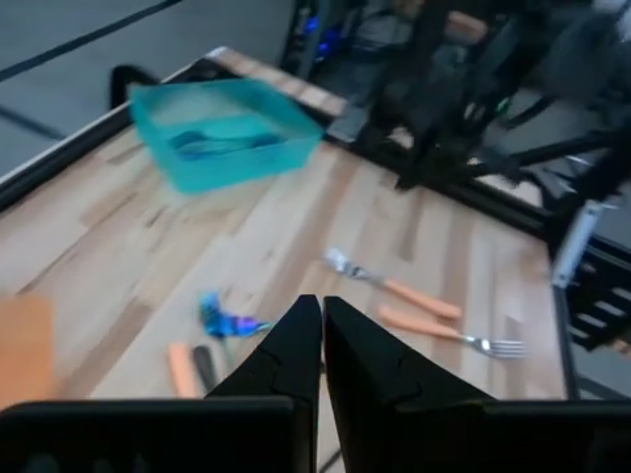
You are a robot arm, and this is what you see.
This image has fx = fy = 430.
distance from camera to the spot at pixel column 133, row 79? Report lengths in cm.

70 centimetres.

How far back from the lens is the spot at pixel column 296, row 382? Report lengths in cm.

6 centimetres.

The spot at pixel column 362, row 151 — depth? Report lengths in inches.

32 inches.

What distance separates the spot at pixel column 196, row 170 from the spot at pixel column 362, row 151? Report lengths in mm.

350 millimetres.

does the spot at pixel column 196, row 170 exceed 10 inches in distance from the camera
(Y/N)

Y.

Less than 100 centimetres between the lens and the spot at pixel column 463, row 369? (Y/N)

Y.

